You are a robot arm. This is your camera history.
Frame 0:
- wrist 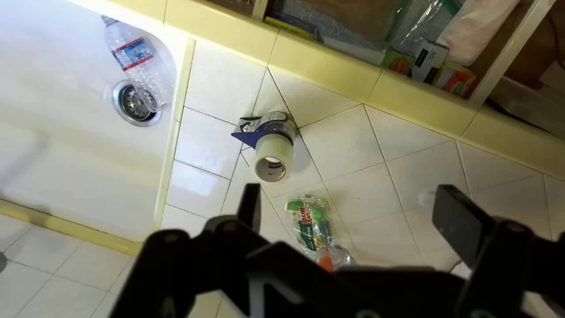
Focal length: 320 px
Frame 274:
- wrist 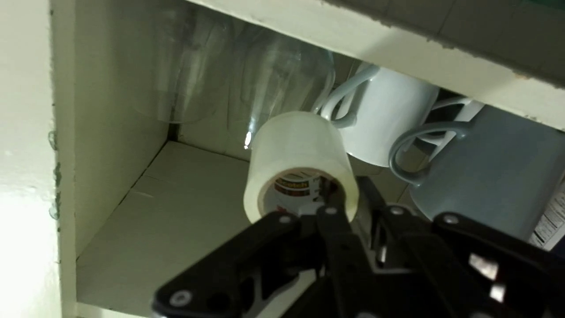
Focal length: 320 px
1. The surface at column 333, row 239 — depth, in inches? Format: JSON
{"estimate_in": 4.0}
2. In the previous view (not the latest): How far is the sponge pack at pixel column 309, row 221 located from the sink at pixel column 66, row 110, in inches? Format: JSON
{"estimate_in": 25.0}
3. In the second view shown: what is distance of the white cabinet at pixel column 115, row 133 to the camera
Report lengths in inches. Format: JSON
{"estimate_in": 12.2}
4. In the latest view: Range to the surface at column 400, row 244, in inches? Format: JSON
{"estimate_in": 4.1}
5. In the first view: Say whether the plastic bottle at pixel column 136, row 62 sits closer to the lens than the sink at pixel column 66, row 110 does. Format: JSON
{"estimate": true}
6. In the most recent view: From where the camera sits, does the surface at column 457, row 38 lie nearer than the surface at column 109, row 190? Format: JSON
{"estimate": false}
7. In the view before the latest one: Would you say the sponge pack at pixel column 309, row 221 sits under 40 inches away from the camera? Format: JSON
{"estimate": true}
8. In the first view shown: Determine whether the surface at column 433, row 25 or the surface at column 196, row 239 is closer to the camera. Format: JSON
{"estimate": "surface at column 196, row 239"}
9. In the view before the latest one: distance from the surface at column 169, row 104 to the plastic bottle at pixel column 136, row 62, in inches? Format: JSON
{"estimate_in": 4.8}
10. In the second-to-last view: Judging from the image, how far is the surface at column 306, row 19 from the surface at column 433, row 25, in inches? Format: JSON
{"estimate_in": 8.7}
